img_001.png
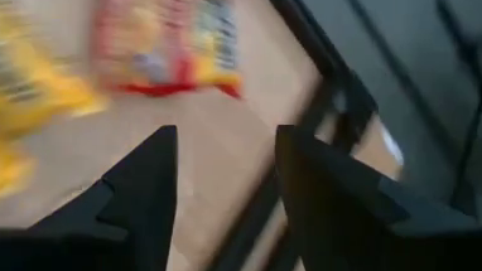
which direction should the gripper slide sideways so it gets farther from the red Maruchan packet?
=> right
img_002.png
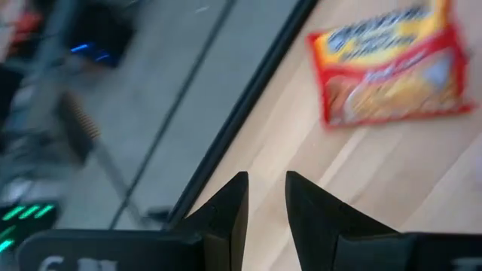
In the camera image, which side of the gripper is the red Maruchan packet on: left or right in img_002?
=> right
